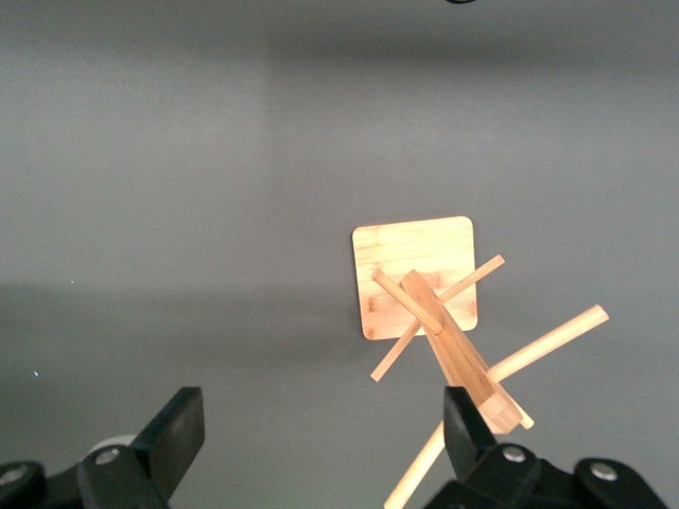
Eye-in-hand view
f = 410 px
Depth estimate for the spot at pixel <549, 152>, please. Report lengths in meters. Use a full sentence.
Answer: The distance between the lens and the spot at pixel <549, 152> is 0.544 m.
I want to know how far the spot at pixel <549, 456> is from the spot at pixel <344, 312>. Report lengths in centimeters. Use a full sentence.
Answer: The estimated distance from the spot at pixel <344, 312> to the spot at pixel <549, 456> is 38.7 cm.
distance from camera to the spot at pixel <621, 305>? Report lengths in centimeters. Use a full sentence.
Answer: The distance from the camera to the spot at pixel <621, 305> is 57.9 cm.
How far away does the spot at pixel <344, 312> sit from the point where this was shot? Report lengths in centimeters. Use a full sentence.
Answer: From the viewpoint of this photo, the spot at pixel <344, 312> is 58.4 cm away.
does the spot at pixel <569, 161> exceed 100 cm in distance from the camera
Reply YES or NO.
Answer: NO
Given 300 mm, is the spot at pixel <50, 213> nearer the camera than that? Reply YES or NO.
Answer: NO
